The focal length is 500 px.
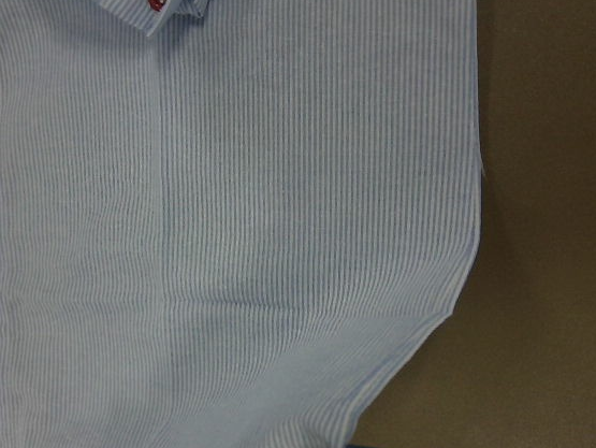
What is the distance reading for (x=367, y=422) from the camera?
0.820 feet

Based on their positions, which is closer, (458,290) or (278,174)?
(458,290)

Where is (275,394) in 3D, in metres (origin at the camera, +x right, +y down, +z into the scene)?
(-0.010, 0.076, 0.223)

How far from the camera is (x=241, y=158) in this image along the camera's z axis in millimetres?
246

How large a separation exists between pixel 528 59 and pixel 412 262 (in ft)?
0.330

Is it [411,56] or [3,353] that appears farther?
[3,353]

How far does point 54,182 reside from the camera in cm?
27.0

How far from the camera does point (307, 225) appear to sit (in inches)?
9.52

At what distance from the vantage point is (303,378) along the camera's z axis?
0.217 metres

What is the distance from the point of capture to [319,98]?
233mm

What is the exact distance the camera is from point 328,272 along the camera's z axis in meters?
0.241

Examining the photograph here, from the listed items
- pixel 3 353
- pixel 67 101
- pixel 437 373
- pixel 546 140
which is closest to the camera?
pixel 546 140

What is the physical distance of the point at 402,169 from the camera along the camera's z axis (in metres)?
0.227

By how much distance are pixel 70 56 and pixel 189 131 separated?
3.09 inches

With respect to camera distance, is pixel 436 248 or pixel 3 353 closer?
pixel 436 248

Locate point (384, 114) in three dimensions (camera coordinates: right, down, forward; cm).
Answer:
(4.0, -5.0, 22.6)

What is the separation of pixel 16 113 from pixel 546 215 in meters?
0.274

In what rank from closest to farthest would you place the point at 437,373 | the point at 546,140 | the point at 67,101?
1. the point at 546,140
2. the point at 437,373
3. the point at 67,101

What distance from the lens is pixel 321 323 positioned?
9.63 inches

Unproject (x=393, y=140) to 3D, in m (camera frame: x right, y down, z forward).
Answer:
(0.044, -0.038, 0.227)

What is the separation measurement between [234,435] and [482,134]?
177 millimetres

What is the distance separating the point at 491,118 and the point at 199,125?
137 millimetres

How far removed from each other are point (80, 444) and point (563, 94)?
0.310 m
